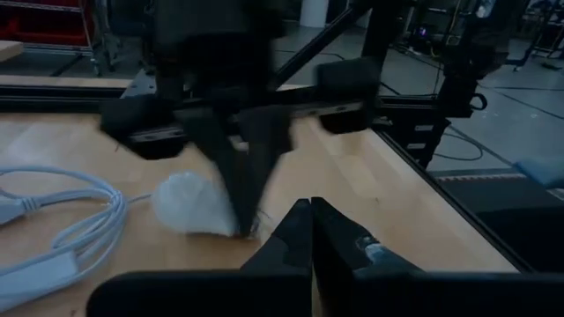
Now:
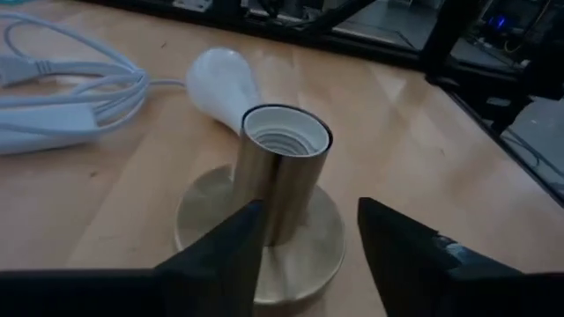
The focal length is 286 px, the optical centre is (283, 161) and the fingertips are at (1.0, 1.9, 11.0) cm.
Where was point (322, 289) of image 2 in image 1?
out of view
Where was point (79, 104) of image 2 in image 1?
[61, 255]
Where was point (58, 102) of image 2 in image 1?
[41, 260]
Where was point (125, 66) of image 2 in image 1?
[104, 190]
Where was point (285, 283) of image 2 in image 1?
out of view
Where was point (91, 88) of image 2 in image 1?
[71, 233]
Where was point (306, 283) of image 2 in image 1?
out of view
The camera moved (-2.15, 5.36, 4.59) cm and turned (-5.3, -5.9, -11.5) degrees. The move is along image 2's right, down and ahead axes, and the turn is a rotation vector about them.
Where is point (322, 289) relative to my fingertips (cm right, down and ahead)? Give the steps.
Match in image 1: out of view, so can't triangulate
Estimated depth ≈ 14.6 cm
Right of the camera = (x − centre x) × depth / focal length = (322 − 283) × 14.6 / 286 = 2.0 cm
Down from the camera = (y − centre y) × depth / focal length = (289 − 161) × 14.6 / 286 = 6.5 cm
Offset = (right, down, depth) − fingertips = (2.0, 6.5, 14.6) − (1.0, 1.9, 11.0) = (1.0, 4.6, 3.6) cm
Between the fingers? no
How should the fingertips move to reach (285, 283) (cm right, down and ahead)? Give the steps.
Match in image 1: out of view, so can't triangulate
Estimated depth ≈ 13.9 cm
Right of the camera = (x − centre x) × depth / focal length = (285 − 283) × 13.9 / 286 = 0.1 cm
Down from the camera = (y − centre y) × depth / focal length = (283 − 161) × 13.9 / 286 = 5.9 cm
Offset = (right, down, depth) − fingertips = (0.1, 5.9, 13.9) − (1.0, 1.9, 11.0) = (-0.9, 4.0, 2.9) cm
Between the fingers? no
